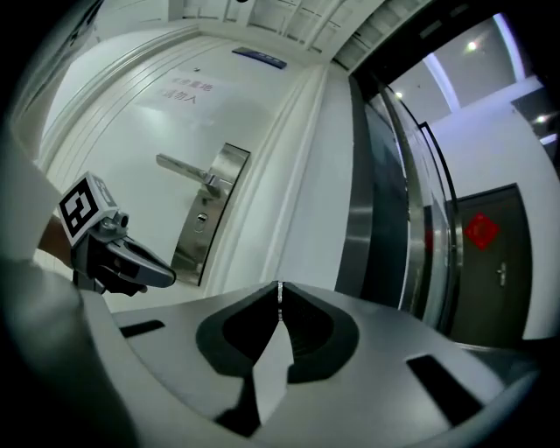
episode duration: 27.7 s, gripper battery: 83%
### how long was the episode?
The episode lasted 27.7 s.

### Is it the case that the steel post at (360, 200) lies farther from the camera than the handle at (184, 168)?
yes

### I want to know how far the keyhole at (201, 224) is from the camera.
roughly 24.4 centimetres

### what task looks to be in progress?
Probably opening a door

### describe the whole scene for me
A fisheye view from a gripper shows a white door with a metal lever handle on the left, with another gripper bearing a black-and-white marker near it. On the right there's a glass railing or partition, and beyond it a dark door with a red diamond-shaped decoration. Lights and a white slatted ceiling are overhead.

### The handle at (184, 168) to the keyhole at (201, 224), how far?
roughly 11.3 centimetres

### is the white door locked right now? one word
Unknown

